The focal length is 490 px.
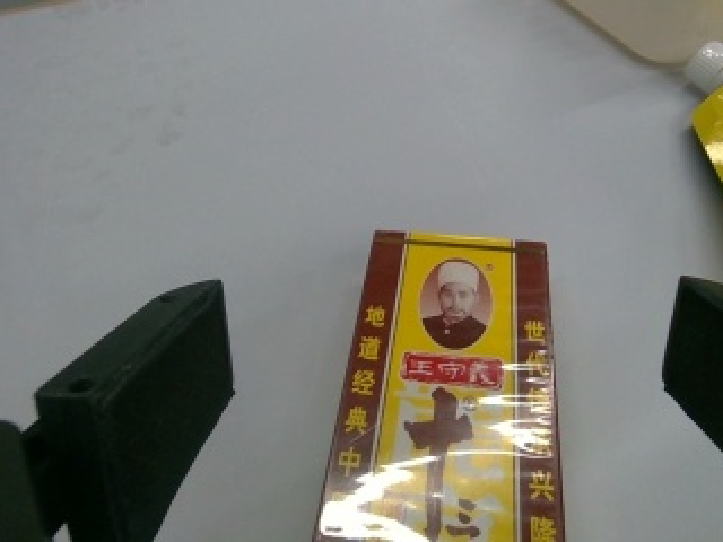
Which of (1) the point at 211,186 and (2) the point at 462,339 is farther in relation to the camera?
(1) the point at 211,186

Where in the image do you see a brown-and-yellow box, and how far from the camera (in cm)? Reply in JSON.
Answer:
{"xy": [441, 396], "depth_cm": 13.3}

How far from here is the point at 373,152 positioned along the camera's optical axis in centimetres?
23.1

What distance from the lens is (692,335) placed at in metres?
0.084

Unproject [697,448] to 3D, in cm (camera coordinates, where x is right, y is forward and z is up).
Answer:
(10.1, 13.9, -5.3)

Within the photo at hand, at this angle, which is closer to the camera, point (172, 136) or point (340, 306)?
point (340, 306)

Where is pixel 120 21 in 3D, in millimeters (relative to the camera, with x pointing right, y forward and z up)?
(-154, 326, 161)

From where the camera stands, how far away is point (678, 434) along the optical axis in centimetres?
14.2

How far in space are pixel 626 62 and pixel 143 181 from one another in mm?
258

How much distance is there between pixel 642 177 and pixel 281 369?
0.172 meters

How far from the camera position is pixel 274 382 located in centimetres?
16.6

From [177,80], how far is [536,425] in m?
0.260

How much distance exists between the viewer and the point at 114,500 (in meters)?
0.063

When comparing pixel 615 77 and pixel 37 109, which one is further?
pixel 37 109

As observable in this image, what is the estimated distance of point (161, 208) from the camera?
0.220 metres

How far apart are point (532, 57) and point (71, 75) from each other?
0.262 metres

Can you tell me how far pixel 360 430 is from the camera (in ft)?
0.423

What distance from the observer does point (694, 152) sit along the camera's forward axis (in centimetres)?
21.3
